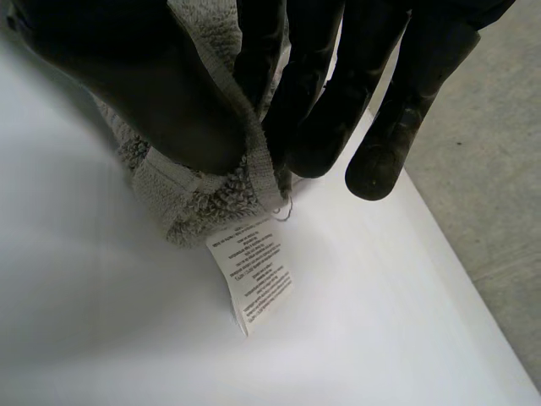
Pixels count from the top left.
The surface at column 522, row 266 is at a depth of 46 cm.
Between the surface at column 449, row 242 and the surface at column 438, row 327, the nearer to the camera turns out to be the surface at column 438, row 327.
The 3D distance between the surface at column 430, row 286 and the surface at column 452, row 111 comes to 34 cm.
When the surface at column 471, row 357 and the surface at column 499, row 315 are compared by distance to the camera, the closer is the surface at column 471, row 357.
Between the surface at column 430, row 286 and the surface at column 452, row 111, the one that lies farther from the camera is the surface at column 452, row 111.
